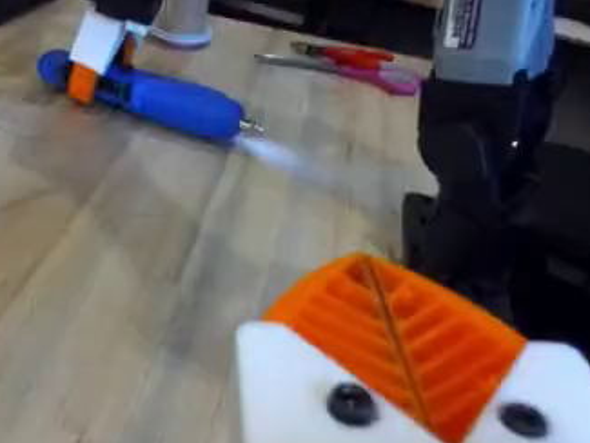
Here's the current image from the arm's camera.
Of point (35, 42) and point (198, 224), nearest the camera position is point (198, 224).
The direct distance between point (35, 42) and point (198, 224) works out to 37 cm.
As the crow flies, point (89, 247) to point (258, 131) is 25 cm.
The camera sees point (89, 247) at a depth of 44 cm.
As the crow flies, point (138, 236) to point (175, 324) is 9 cm.
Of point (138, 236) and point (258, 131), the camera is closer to point (138, 236).
